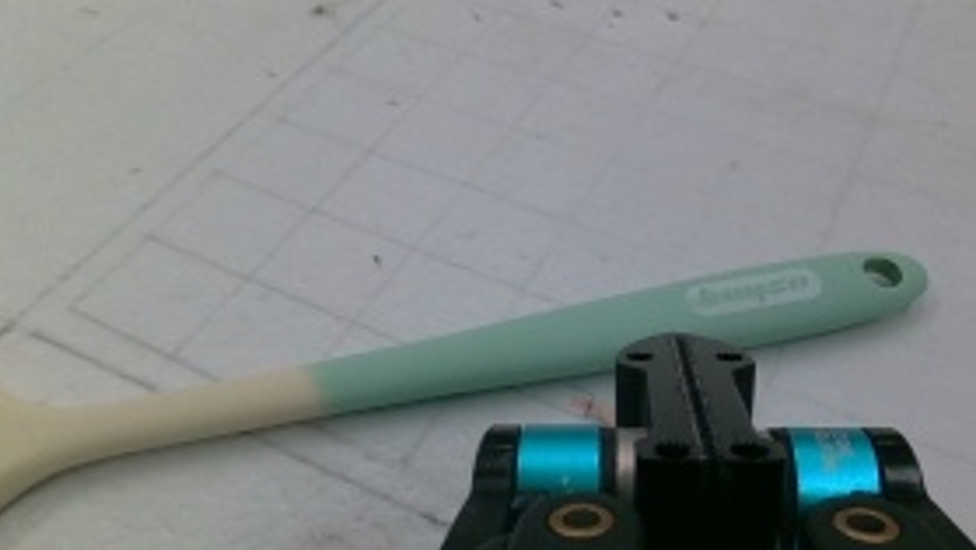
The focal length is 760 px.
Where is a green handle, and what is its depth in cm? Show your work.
Pixel: (767, 303)
Endpoints: (314, 380), (925, 278)
Size in the image = sqrt((925 - 314)^2 + (380 - 278)^2) = 619 px
Actual size: about 10.8 cm
Distance from the camera = focal length * actual size / size in the image = 760 * 10.8 / 619 = 13.3 cm
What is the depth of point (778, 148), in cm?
16.8
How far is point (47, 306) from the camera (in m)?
0.14
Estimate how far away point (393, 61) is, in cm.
18.2
